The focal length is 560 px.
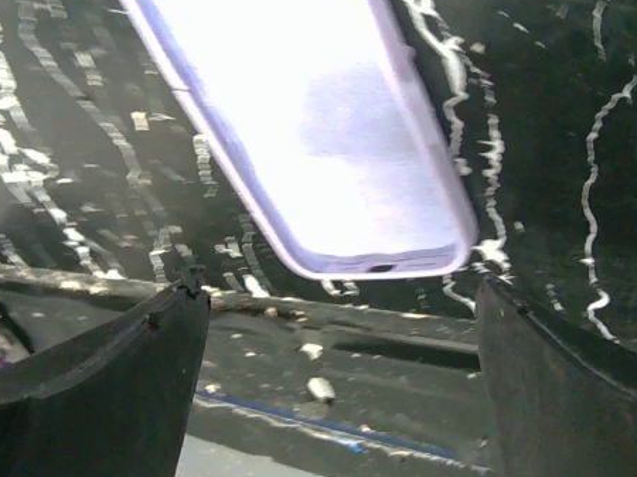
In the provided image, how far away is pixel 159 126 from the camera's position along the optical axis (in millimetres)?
214

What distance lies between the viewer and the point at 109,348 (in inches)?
3.75

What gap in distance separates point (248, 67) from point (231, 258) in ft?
0.320

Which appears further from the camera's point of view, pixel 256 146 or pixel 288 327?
pixel 288 327

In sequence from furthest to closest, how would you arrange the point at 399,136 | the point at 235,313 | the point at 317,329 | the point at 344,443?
the point at 344,443, the point at 235,313, the point at 317,329, the point at 399,136

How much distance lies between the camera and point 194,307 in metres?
0.140

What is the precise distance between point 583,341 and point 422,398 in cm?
16.3

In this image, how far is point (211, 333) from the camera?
0.308m

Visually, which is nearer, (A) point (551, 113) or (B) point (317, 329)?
(A) point (551, 113)

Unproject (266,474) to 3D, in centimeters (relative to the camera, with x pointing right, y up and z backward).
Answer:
(-3.5, -16.2, -38.8)

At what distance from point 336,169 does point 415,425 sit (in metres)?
0.144

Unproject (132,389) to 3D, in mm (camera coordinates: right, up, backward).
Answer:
(-33, -26, -100)

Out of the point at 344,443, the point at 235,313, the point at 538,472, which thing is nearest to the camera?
the point at 538,472

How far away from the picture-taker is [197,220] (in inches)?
9.46

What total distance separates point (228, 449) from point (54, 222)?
0.194m

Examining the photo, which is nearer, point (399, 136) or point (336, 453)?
point (399, 136)

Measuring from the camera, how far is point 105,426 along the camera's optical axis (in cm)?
8.9

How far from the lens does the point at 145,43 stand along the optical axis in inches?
7.49

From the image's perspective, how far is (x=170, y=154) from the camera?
0.727 feet

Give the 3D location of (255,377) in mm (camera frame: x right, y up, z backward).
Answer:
(-35, -77, -313)

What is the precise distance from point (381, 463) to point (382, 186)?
18.5cm

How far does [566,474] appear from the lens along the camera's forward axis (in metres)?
0.089

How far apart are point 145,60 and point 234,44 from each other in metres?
0.043
